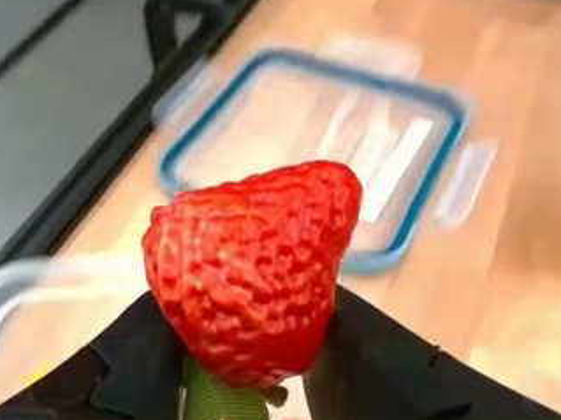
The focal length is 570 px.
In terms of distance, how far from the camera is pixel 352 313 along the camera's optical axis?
0.09m

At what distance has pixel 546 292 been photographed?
33.2 cm

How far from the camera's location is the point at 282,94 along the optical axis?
0.43 meters

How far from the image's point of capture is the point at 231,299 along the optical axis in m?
0.07

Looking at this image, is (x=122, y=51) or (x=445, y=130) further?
(x=122, y=51)

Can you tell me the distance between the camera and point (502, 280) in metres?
0.34

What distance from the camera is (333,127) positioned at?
0.41m

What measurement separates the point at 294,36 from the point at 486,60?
15.1 cm

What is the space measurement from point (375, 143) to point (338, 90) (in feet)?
0.20

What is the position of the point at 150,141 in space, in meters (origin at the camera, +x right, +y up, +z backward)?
(-0.094, 0.049, -0.398)

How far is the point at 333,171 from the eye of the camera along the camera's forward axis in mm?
85

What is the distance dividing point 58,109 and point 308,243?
1869 millimetres

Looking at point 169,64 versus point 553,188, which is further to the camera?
point 169,64

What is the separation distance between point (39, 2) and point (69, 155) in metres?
0.94

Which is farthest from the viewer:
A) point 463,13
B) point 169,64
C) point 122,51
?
point 122,51

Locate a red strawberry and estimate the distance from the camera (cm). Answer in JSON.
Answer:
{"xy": [252, 269], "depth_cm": 7.2}

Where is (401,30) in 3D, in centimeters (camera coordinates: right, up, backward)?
(9.9, 15.0, -49.3)

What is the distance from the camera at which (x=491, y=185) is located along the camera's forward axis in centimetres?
38.2
